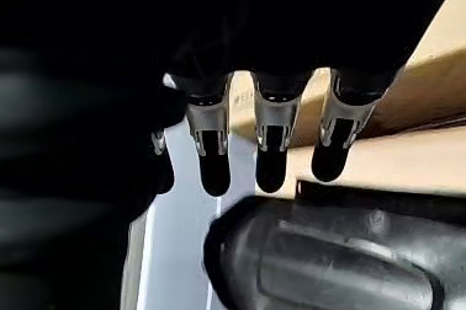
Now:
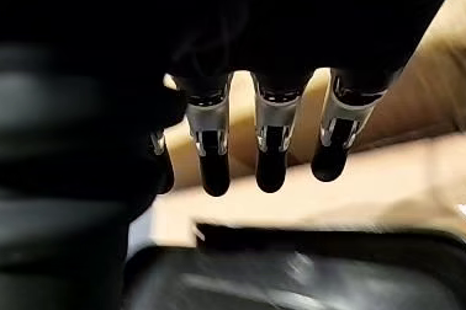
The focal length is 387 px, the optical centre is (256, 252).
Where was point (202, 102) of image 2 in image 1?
on the gripper
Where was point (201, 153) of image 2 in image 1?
on the gripper
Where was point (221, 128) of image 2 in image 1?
on the gripper
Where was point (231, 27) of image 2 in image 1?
on the gripper
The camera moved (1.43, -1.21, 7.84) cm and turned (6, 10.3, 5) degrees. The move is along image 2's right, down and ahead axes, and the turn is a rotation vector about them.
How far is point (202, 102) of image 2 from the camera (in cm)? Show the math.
In image 1: it moves with the camera, so can't triangulate
Estimated depth ≈ 13.2 cm
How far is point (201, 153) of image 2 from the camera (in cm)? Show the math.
In image 1: it moves with the camera, so can't triangulate
Estimated depth ≈ 16.1 cm
